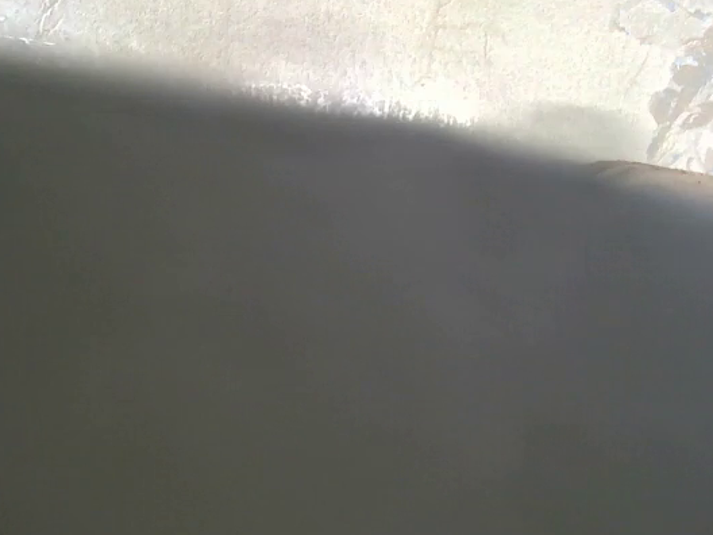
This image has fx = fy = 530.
**Where along the depth axis is the spot at <199, 41>, counting from the camera?**
In camera coordinates, the spot at <199, 41> has a depth of 23.8 cm.

**Where along the depth axis is the spot at <640, 134>, counting from the camera?**
In camera coordinates, the spot at <640, 134> has a depth of 30.0 cm.

**Where along the depth axis is the spot at <604, 85>, counting from the camera?**
In camera coordinates, the spot at <604, 85> has a depth of 28.7 cm.

**Where along the depth axis is the spot at <81, 52>, counting from the camera?**
In camera coordinates, the spot at <81, 52> has a depth of 22.9 cm.

**Where along the depth axis is the spot at <654, 115>, counting from the camera?**
In camera coordinates, the spot at <654, 115> has a depth of 29.9 cm.

**Where along the depth axis is the spot at <613, 74>, counting from the camera?**
In camera coordinates, the spot at <613, 74> has a depth of 28.7 cm.

**Let me know the depth of the spot at <143, 61>.**
The distance from the camera to the spot at <143, 61> is 23.5 cm.

**The spot at <604, 85> to the spot at <81, 52>, how far?**
In the real scene, the spot at <604, 85> and the spot at <81, 52> are separated by 25.9 cm, point to point.

